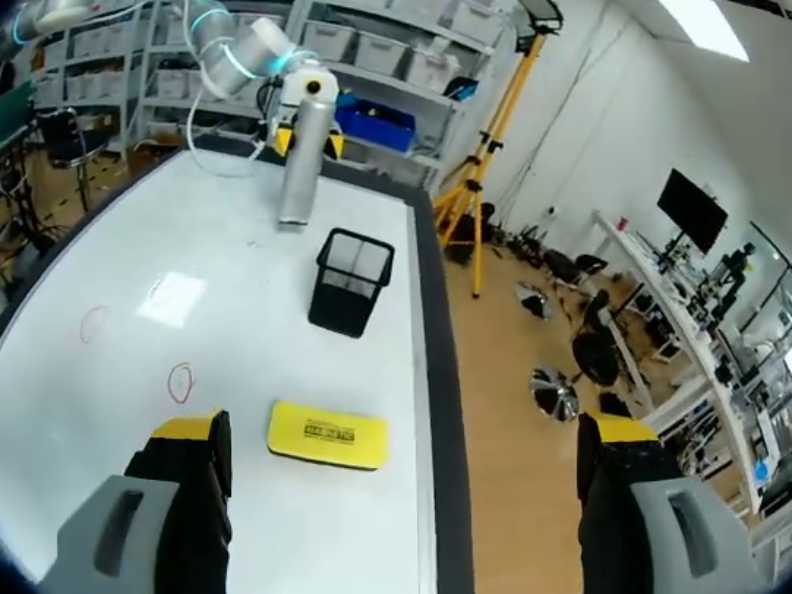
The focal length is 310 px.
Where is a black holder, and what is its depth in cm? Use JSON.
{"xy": [356, 262], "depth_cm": 37.8}
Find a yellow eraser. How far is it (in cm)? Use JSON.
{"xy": [319, 436], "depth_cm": 24.5}
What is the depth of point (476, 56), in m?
1.521
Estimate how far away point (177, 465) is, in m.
0.050
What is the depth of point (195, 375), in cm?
25.6
